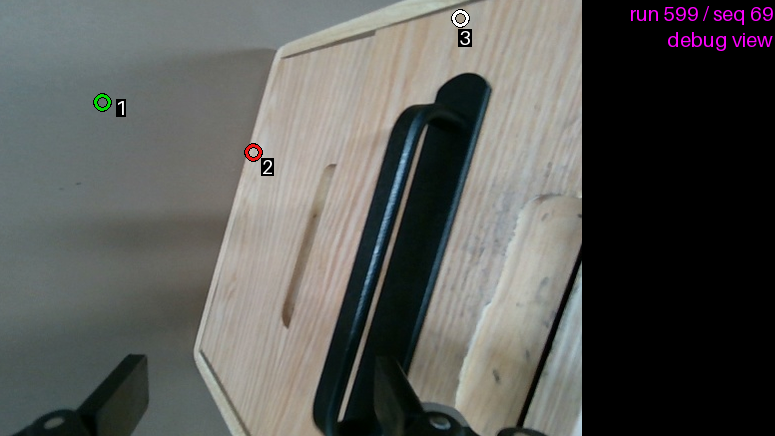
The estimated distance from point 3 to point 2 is 9 inches.
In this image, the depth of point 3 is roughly 8 inches.
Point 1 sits 13 inches from the camera.
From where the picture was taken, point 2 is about 15 inches away.
